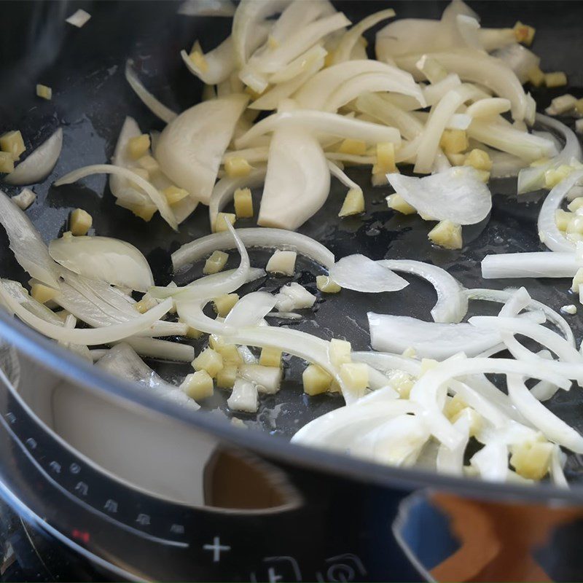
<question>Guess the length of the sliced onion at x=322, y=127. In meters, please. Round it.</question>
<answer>0.05 m end to end.</answer>
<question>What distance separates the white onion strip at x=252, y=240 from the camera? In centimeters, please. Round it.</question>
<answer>It's 37 cm away.</answer>
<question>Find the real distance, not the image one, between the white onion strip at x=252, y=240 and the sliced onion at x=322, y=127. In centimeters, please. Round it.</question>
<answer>Approximately 5 cm.</answer>
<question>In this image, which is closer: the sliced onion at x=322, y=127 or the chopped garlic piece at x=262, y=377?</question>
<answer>The chopped garlic piece is closer.</answer>
